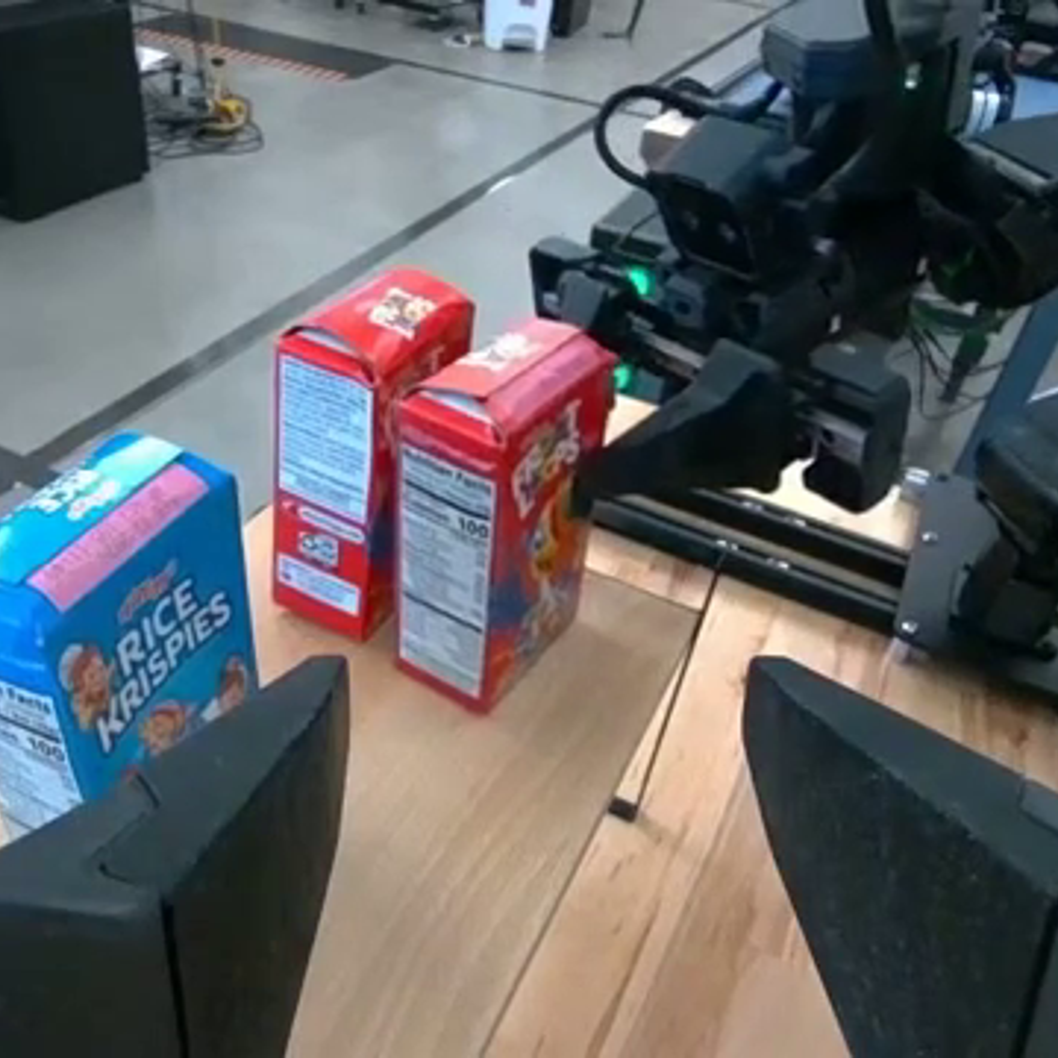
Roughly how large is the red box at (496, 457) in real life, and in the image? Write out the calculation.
True span ≈ 13.5 cm
Endpoints: (455, 695), (519, 328)
Apparent span = sqrt((519 - 455)^2 + (695 - 328)^2) = 373 px
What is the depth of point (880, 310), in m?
0.403
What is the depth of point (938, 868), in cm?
7.0
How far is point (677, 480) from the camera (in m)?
0.354
